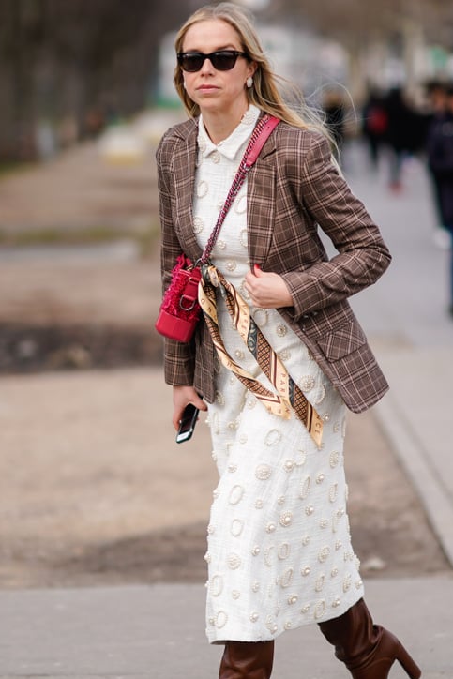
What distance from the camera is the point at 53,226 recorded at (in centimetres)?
2358

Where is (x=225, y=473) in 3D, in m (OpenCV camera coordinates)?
(0.00, 0.33, 4.13)

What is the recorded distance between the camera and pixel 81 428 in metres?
9.57

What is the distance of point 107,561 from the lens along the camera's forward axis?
22.4ft

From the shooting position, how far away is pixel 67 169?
1641 inches

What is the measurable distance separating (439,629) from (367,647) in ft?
3.99

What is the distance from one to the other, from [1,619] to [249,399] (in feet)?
6.83

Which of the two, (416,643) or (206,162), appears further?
(416,643)

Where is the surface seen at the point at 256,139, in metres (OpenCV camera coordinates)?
(0.07, -0.48, 4.07)

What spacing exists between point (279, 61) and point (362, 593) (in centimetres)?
154

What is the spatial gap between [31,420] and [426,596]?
4.35 m

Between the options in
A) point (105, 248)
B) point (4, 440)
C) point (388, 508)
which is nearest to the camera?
point (388, 508)

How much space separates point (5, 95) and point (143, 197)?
38.8 feet

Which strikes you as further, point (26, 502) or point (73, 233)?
point (73, 233)

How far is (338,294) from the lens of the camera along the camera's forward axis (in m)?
4.04

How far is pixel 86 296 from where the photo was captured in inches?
622

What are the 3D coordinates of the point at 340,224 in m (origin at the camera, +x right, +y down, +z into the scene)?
(0.28, -0.28, 4.08)

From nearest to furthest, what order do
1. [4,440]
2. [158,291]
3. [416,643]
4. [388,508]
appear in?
[416,643] < [388,508] < [4,440] < [158,291]

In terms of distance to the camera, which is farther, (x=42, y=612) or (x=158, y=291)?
(x=158, y=291)

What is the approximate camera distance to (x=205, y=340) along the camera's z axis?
4.25m

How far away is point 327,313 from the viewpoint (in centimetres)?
411

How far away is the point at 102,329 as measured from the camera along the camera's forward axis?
13463mm

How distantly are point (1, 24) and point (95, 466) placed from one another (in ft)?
109
